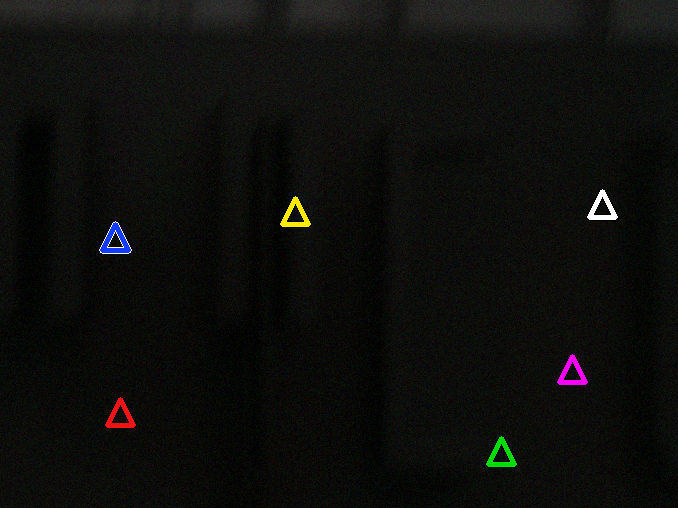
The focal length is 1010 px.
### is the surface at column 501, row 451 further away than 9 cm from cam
yes

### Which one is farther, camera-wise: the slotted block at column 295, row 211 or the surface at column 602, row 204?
the surface at column 602, row 204

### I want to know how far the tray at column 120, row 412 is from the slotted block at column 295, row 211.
4.9 cm

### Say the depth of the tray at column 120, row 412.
17.3 cm

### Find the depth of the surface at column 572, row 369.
18.7 cm

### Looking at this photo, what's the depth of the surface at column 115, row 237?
17.1 cm

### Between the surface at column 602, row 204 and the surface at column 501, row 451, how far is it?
4.7 cm

